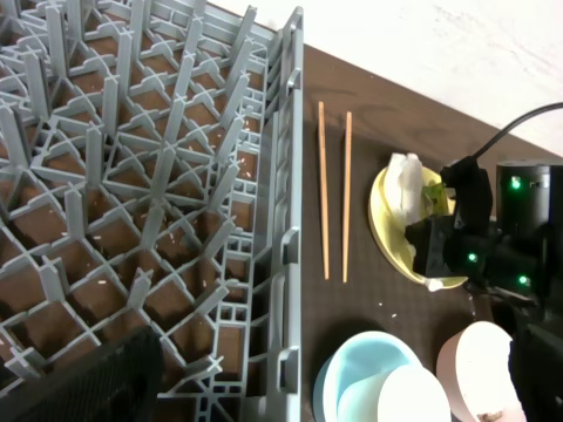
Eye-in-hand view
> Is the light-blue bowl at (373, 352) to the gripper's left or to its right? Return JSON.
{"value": "right"}
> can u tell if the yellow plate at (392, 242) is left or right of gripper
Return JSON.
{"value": "right"}
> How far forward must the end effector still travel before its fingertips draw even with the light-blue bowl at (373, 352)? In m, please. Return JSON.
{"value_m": 0.208}
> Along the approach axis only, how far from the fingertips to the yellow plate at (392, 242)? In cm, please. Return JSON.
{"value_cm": 34.5}
